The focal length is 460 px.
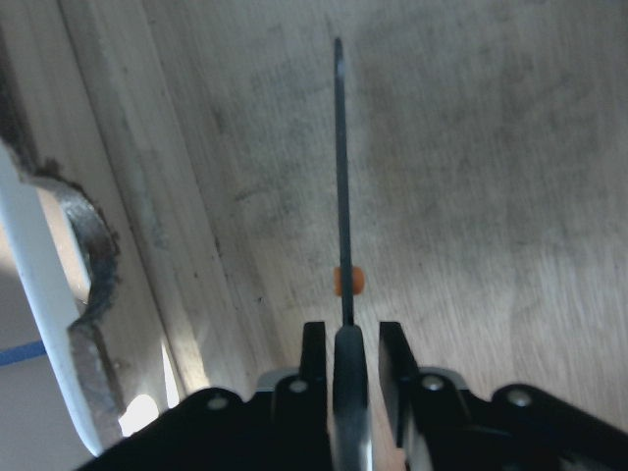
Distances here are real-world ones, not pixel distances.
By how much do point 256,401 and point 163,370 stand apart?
5.4cm

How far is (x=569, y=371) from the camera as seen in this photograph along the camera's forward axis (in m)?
0.17

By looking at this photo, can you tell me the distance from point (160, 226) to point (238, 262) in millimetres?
42

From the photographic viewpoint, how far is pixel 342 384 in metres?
0.13

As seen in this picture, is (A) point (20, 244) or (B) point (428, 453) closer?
(B) point (428, 453)

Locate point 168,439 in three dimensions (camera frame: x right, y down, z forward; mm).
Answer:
(-30, 41, 91)

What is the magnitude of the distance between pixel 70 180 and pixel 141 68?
53mm

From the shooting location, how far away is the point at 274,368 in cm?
18.7

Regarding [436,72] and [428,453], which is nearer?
[428,453]

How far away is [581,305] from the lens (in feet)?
0.54

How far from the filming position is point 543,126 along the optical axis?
0.16m

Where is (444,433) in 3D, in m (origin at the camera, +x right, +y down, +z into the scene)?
(0.024, 0.039, 0.089)

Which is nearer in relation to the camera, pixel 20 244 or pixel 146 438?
pixel 146 438

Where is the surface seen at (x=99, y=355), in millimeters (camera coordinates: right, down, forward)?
(-59, 32, 122)

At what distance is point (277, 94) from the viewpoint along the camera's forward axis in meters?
0.17

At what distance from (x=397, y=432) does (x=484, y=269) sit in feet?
0.25

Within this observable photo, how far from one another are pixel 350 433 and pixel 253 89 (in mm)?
121

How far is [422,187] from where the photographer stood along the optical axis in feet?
0.55

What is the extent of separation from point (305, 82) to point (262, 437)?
0.12m

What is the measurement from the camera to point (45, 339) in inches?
6.17

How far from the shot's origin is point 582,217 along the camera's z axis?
160mm
